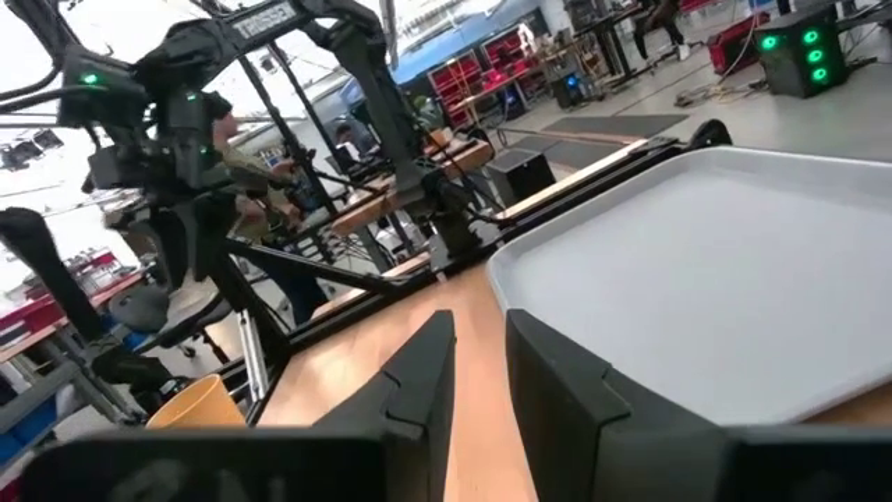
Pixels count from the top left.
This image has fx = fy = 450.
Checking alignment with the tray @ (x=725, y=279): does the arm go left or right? Right.
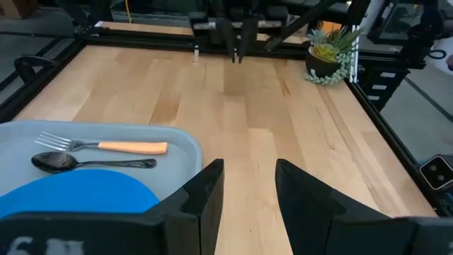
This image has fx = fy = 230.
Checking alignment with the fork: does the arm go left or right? Left.
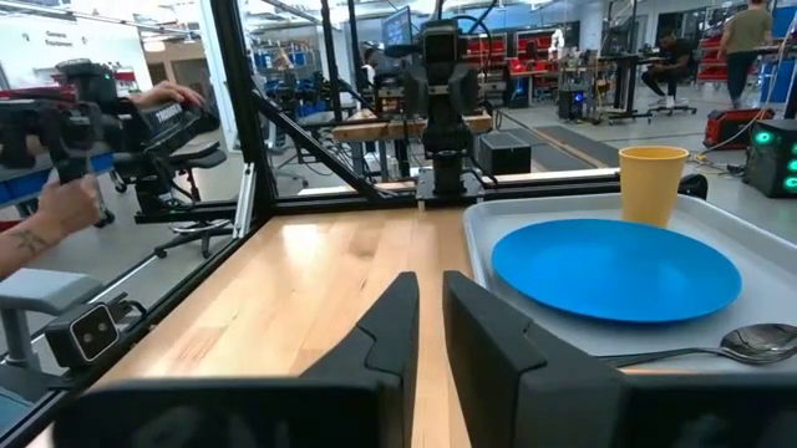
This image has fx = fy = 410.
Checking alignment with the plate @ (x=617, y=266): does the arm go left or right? Right.
